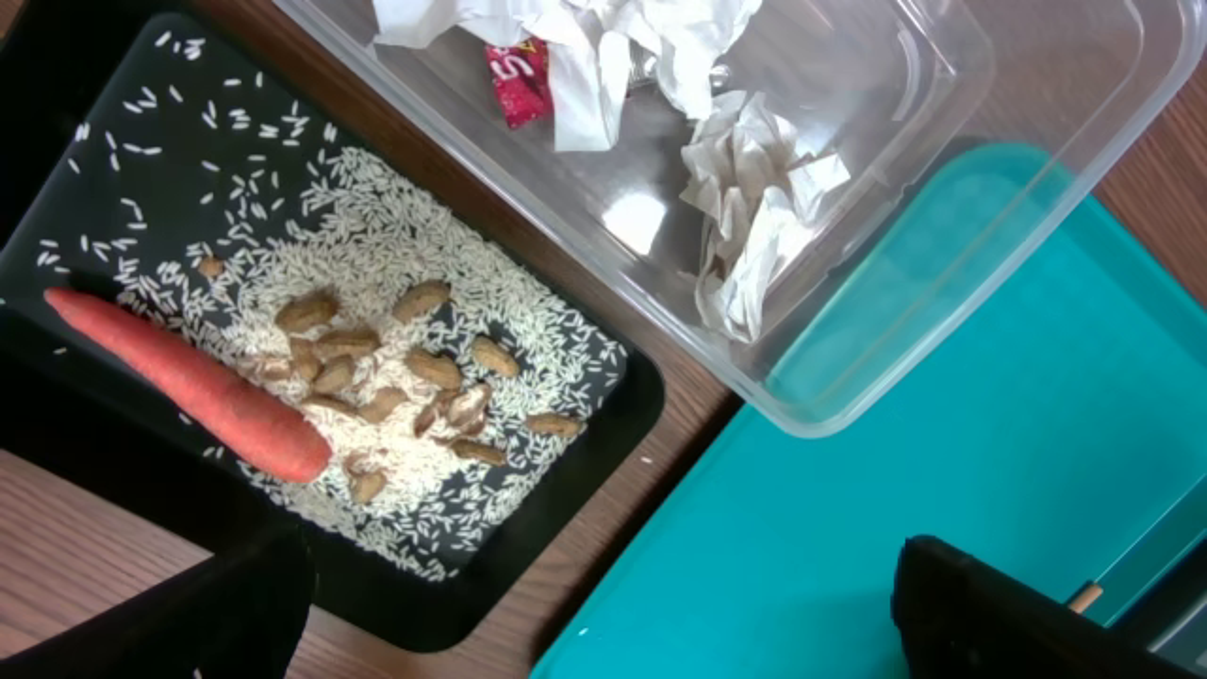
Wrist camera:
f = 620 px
[INFO] straight-line distance the black tray at (89, 421) to the carrot at (257, 425) (cm): 7.8
[INFO] the black tray or the red wrapper nearer camera: red wrapper
[INFO] the carrot depth estimate (cm): 26.9
[INFO] the red wrapper_width (cm): 2.0
